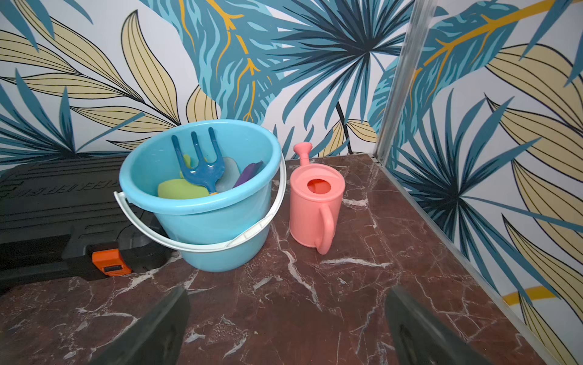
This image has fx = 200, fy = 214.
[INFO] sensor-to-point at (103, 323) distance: 29.6 cm.
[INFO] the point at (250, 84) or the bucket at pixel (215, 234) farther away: The point at (250, 84).
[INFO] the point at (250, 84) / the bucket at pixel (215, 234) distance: 39.0 cm.
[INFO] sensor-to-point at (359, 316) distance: 30.6 cm.
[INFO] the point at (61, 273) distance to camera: 30.8 cm.
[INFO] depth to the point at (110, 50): 44.4 cm.
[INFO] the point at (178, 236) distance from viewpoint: 27.8 cm.
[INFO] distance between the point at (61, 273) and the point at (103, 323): 9.8 cm.
